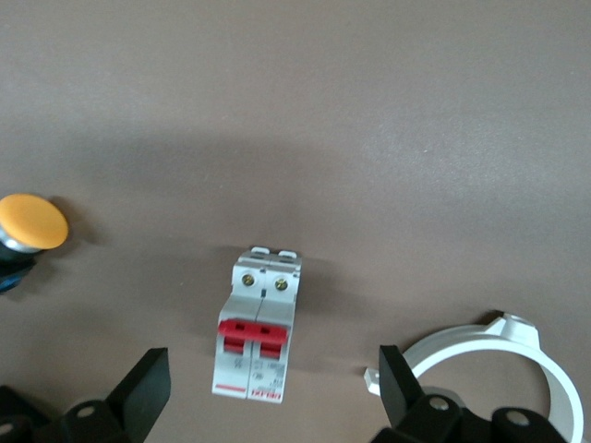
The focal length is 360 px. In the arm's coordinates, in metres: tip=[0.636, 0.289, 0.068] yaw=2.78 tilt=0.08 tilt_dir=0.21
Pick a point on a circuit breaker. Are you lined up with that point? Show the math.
Circuit breaker: pixel (259, 326)
Spot straight below the gripper: (275, 347)
Gap right in the image ~ -0.007 m
Gap up in the image ~ 0.010 m
Image right, in the arm's axes = (cos(yaw), sin(yaw)) = (cos(2.78), sin(2.78)) = (-0.935, 0.354)
Image up, in the arm's axes = (-sin(yaw), cos(yaw)) = (-0.354, -0.935)
Move = gap right * image right + gap up * image up = -0.007 * (-0.935, 0.354) + 0.010 * (-0.354, -0.935) = (0.003, -0.012) m
Target = tip + move = (0.636, 0.289) + (0.003, -0.012) = (0.639, 0.277) m
Length of the move = sqrt(0.003**2 + (-0.012)**2) = 0.012 m
Lined up (within 0.02 m)? 0.012 < 0.02, so yes
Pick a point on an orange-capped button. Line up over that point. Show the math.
Orange-capped button: pixel (32, 223)
Spot straight below the gripper: (275, 347)
Gap right in the image ~ -0.152 m
Gap up in the image ~ 0.052 m
Image right, in the arm's axes = (cos(yaw), sin(yaw)) = (cos(2.78), sin(2.78)) = (-0.935, 0.354)
Image up, in the arm's axes = (-sin(yaw), cos(yaw)) = (-0.354, -0.935)
Move = gap right * image right + gap up * image up = -0.152 * (-0.935, 0.354) + 0.052 * (-0.354, -0.935) = (0.124, -0.102) m
Target = tip + move = (0.636, 0.289) + (0.124, -0.102) = (0.760, 0.187) m
Length of the move = sqrt(0.124**2 + (-0.102)**2) = 0.161 m
Lined up to begin with (within 0.02 m)? 0.161 >= 0.02, so no
